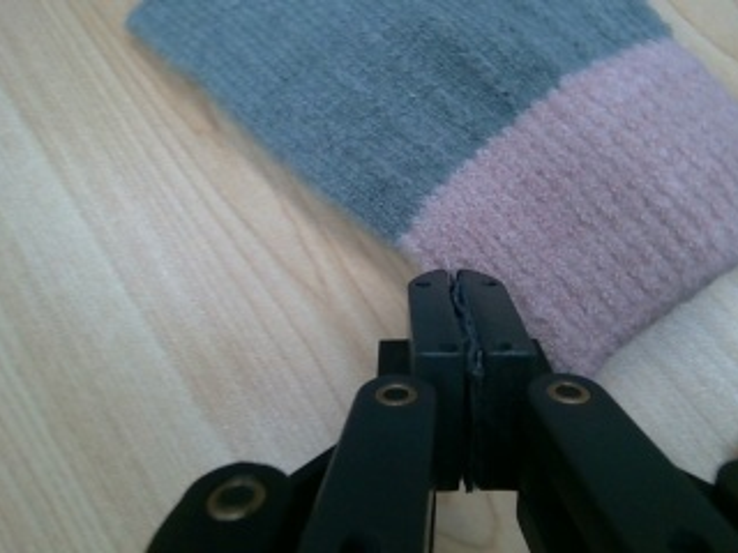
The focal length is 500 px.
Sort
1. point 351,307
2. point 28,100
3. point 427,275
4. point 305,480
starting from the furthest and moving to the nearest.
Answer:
point 28,100
point 351,307
point 427,275
point 305,480

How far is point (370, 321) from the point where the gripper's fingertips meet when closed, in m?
0.019

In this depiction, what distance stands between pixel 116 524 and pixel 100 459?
1.5 centimetres

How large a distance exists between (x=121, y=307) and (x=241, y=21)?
79 mm

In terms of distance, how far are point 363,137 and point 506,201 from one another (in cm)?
3.7

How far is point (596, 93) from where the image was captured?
4.34 inches

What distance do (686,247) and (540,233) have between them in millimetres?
30

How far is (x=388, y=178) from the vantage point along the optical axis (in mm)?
117

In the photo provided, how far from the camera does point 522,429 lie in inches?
2.82

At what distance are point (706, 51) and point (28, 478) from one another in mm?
196

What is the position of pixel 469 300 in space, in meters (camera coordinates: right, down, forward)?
(0.017, 0.004, 0.085)

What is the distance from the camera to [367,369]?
4.51 inches

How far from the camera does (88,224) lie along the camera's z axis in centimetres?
13.1

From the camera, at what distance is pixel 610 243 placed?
104 millimetres

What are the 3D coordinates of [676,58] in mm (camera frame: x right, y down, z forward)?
(74, -52, 114)

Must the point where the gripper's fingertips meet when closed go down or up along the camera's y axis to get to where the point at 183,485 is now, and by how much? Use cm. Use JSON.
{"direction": "down", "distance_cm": 3.8}

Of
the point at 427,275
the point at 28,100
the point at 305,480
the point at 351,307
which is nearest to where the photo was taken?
the point at 305,480

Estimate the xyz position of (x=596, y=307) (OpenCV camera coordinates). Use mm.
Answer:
(49, 7, 104)

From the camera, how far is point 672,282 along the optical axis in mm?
101

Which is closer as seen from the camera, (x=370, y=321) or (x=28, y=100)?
(x=370, y=321)

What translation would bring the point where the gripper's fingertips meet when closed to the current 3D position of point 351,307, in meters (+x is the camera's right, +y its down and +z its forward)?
(-0.022, -0.001, 0.007)

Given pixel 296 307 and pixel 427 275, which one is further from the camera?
pixel 296 307

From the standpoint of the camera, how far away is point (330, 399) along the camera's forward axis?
11.4cm

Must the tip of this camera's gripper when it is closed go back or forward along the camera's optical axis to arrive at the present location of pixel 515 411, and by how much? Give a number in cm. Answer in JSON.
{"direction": "back", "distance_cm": 3.8}

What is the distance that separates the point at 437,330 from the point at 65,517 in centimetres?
9.8

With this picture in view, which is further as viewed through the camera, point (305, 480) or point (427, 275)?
point (427, 275)

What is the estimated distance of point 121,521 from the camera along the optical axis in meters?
0.115
